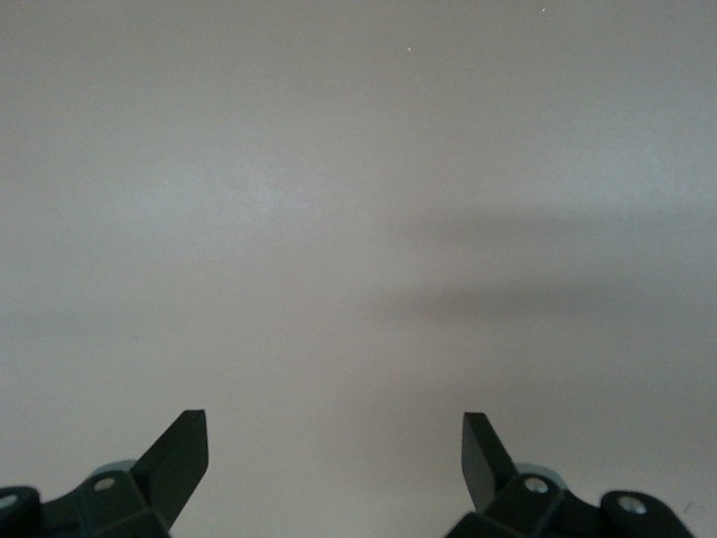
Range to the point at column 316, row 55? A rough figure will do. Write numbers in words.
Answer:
forty-nine centimetres
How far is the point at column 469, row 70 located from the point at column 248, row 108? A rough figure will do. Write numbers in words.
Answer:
twenty-six centimetres
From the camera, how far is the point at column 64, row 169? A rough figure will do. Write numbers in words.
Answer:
fifty-three centimetres
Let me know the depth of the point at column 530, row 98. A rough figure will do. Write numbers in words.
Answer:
forty-nine centimetres
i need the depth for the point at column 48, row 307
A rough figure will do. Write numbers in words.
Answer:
fifty-six centimetres
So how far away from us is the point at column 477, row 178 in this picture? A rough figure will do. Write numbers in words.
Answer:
fifty centimetres
